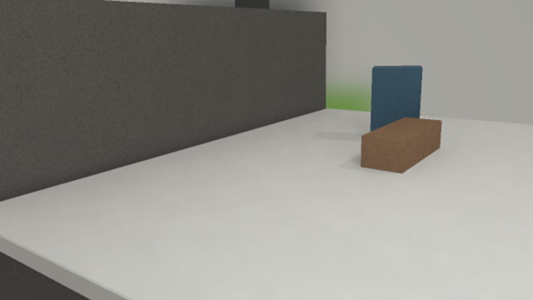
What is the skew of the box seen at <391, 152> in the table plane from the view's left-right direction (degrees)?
~53 degrees
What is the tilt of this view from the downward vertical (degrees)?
~76 degrees
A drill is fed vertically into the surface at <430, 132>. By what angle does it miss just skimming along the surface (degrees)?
~0 degrees
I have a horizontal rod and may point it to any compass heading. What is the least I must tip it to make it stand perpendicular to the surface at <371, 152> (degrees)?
~0 degrees
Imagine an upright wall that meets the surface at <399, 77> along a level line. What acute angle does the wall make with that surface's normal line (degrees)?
~90 degrees
